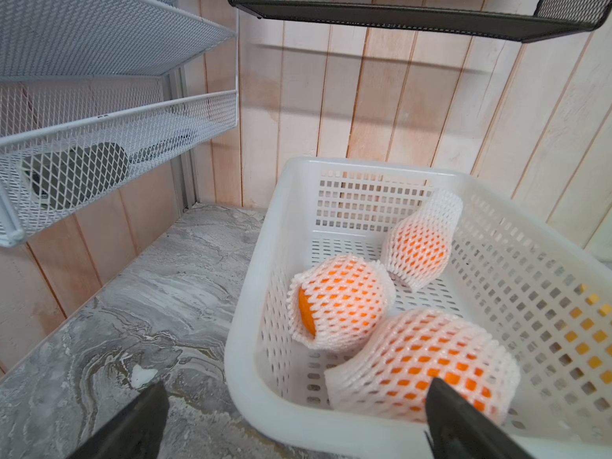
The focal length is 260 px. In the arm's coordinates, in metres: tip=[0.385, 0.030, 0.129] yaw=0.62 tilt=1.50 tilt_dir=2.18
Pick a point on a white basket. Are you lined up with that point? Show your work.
White basket: pixel (589, 338)
Spot straight below the gripper: (292, 425)
Offset right in the image: about 0.194 m
Offset up in the image: about 0.060 m
Image right, in the arm's axes = (cos(yaw), sin(yaw)) = (cos(0.62), sin(0.62)) = (0.814, 0.581)
Image up, in the arm's axes = (-sin(yaw), cos(yaw)) = (-0.581, 0.814)
Move = offset right * image right + offset up * image up = 0.194 * (0.814, 0.581) + 0.060 * (-0.581, 0.814) = (0.123, 0.162) m
New position = tip + move = (0.385, 0.030) + (0.123, 0.162) = (0.508, 0.192) m
Distance to move = sqrt(0.123^2 + 0.162^2) = 0.203 m
Lined up (within 0.02 m)? 0.203 >= 0.02, so no
